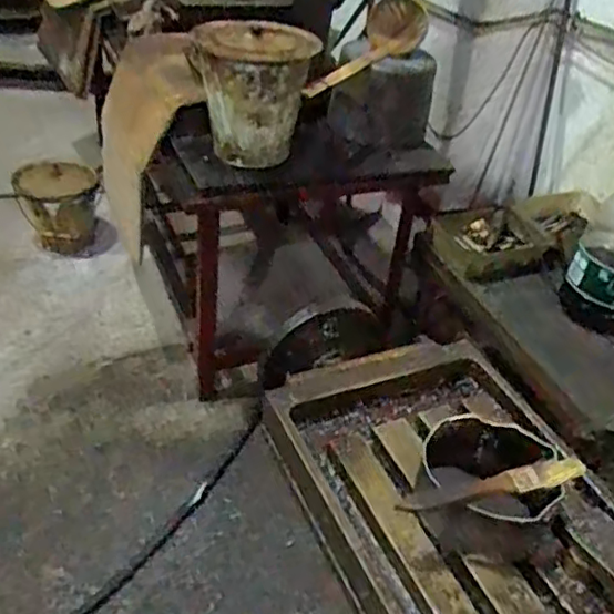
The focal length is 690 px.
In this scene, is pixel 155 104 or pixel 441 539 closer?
pixel 441 539

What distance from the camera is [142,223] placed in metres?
2.14

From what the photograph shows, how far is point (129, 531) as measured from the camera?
4.895ft

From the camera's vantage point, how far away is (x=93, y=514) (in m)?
1.51

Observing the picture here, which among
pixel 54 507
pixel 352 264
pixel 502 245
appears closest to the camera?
pixel 54 507

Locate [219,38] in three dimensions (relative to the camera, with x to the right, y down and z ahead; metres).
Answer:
(-0.173, -0.534, 1.360)

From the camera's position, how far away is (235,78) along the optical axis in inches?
50.97

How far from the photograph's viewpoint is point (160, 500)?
154.4cm

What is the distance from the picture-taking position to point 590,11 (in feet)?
6.10

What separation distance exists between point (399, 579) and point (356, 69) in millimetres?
1225

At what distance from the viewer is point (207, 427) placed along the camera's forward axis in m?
1.76

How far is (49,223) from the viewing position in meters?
2.12

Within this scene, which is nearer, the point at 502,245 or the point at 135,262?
the point at 502,245

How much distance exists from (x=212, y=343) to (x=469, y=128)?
104.8 centimetres

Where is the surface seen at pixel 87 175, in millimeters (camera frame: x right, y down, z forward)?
(-661, -395, 2074)

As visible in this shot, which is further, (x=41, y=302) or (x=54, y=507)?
(x=41, y=302)

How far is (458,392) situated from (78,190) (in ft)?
5.48

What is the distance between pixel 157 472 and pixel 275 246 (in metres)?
0.98

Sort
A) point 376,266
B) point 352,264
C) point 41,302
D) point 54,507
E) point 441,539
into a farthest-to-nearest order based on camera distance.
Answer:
point 376,266 > point 352,264 > point 41,302 > point 54,507 > point 441,539

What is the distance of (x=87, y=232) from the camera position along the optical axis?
85.07 inches

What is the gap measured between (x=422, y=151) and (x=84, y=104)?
4.642 feet

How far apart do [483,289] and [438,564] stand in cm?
109.8

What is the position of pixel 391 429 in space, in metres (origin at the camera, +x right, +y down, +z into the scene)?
(0.077, 0.111, 0.624)
